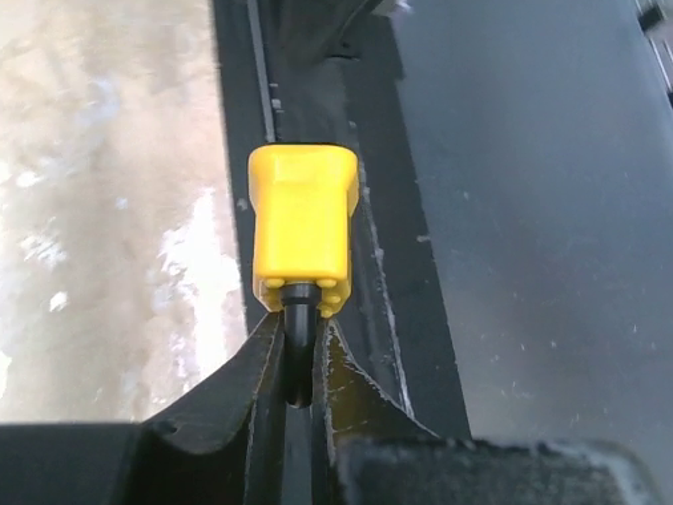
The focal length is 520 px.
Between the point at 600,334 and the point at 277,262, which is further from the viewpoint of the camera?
the point at 600,334

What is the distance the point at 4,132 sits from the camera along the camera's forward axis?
305 millimetres

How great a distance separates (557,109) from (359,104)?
0.235m

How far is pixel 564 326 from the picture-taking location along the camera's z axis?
43.8cm

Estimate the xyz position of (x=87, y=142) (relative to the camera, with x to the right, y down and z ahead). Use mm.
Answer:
(-158, -70, 324)

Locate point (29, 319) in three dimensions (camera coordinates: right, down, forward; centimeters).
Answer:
(-16.9, 3.7, 28.2)

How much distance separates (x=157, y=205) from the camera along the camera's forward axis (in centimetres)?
33.1

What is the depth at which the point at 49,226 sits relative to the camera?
300 millimetres

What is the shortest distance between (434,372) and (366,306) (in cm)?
6.8

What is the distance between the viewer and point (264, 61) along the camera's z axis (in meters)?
0.401

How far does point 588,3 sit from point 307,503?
2.360 ft

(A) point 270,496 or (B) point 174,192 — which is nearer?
(A) point 270,496

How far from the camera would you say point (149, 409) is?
294 millimetres

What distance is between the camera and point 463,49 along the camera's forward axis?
1.608 feet

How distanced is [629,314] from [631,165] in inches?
6.77

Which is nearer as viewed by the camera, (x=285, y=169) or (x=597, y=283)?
(x=285, y=169)

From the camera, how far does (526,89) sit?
0.511m

